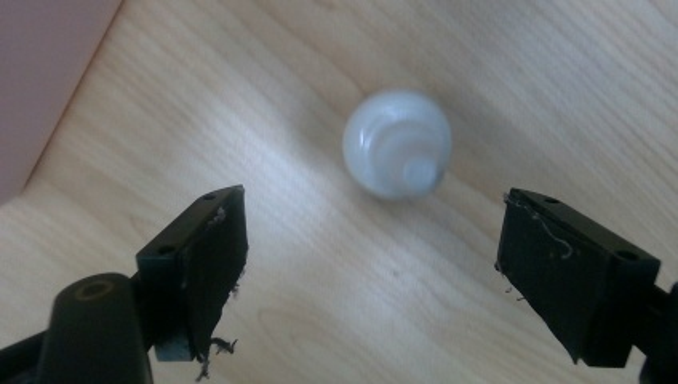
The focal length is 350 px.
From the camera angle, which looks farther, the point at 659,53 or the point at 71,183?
the point at 71,183

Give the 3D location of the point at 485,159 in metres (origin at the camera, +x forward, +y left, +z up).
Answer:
(0.146, -0.062, 0.014)

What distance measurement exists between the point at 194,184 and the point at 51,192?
2.74 inches

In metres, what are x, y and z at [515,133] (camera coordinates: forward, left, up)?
(0.142, -0.073, 0.024)

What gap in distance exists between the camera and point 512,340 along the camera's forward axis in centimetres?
17.1

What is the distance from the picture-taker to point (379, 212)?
0.155 meters

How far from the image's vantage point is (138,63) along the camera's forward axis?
0.466 ft

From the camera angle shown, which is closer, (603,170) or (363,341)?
(603,170)

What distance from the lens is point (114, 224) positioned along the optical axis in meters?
0.164

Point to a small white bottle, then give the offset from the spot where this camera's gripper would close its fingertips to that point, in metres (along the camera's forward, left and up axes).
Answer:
(398, 144), offset (0.033, -0.016, 0.026)

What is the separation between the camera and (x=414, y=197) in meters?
0.152

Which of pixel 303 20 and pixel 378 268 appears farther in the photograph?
pixel 378 268

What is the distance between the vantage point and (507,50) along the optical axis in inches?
5.24

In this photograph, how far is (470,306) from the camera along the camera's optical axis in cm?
16.6

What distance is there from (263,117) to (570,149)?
12.8 cm

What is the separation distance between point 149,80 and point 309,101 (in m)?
0.067

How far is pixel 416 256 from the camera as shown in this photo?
16.0cm

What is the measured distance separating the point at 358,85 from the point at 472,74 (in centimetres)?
4.5

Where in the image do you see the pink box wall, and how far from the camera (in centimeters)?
(39,72), 12.9 centimeters
